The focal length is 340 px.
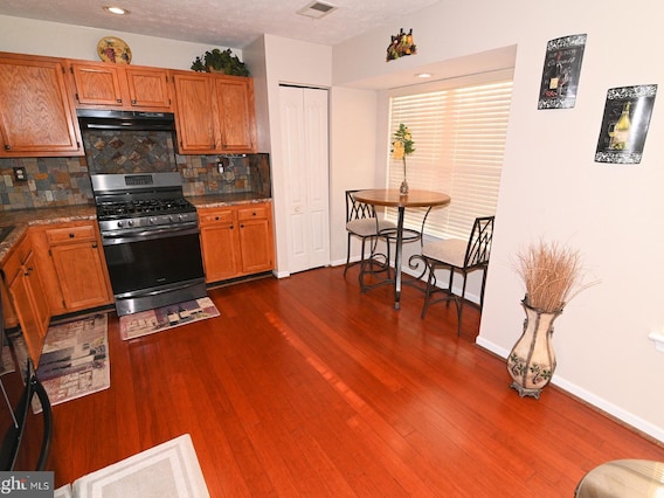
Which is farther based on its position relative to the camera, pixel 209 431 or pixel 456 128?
pixel 456 128

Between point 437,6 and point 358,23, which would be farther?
point 358,23

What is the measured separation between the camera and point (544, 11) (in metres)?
1.89

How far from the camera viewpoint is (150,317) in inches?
127

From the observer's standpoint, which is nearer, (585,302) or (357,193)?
(585,302)

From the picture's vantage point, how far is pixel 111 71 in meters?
3.13

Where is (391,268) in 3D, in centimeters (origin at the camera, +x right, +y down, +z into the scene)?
(75, 24, 429)

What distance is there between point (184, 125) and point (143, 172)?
0.67 m

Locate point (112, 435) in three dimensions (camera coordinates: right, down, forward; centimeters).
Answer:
(-119, 102, 194)

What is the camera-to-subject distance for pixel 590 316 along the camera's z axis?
196 centimetres

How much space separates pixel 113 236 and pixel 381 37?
9.59 feet

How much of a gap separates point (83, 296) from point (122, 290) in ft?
1.06

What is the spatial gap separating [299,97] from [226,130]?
2.81ft

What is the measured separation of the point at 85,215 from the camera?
3.03 meters

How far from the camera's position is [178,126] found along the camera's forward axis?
3.47 meters

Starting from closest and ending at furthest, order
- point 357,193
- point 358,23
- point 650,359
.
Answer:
point 650,359
point 358,23
point 357,193

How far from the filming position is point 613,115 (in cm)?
170

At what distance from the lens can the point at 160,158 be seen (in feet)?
12.3

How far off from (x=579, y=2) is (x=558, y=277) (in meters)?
1.46

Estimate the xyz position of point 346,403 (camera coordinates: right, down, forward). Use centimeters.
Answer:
(9, 95, 211)

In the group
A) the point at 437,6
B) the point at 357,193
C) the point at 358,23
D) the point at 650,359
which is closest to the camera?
the point at 650,359

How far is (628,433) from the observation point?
183 centimetres

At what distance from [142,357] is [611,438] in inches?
120
